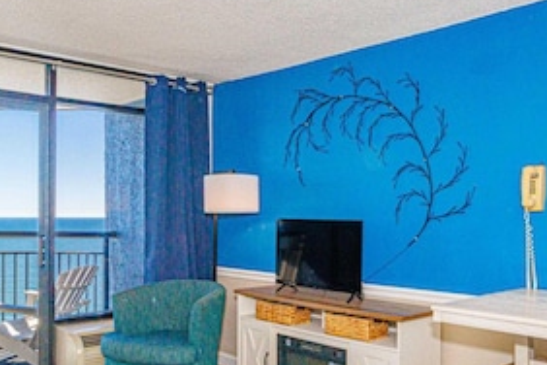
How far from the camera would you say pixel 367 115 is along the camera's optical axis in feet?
12.5

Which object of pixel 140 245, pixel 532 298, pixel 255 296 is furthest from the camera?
pixel 140 245

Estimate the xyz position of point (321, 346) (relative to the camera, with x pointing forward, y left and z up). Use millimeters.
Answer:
(3352, -298, -1017)

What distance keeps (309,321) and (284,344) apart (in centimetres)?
23

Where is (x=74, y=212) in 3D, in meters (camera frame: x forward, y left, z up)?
(4.46, 1.55, -0.25)

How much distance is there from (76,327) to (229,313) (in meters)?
1.24

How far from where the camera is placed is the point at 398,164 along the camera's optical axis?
3596mm

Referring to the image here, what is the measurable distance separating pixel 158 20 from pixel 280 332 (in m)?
2.08

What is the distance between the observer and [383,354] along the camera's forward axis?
118 inches

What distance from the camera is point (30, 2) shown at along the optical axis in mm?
3179

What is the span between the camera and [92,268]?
4.65m

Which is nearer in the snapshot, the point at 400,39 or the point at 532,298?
the point at 532,298

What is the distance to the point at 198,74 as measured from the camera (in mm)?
4804

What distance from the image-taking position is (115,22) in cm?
348

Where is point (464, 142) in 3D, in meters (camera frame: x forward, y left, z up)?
(3.25, -1.13, 0.22)

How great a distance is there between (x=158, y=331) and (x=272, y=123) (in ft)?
6.06

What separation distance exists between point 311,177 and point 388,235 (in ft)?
2.77

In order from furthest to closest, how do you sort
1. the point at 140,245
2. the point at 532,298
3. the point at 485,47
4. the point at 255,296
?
the point at 140,245
the point at 255,296
the point at 485,47
the point at 532,298

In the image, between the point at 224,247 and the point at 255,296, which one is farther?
the point at 224,247

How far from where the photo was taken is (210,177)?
13.9ft

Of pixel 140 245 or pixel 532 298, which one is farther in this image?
pixel 140 245

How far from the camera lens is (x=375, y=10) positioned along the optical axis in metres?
3.19

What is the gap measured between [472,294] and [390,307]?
18.8 inches
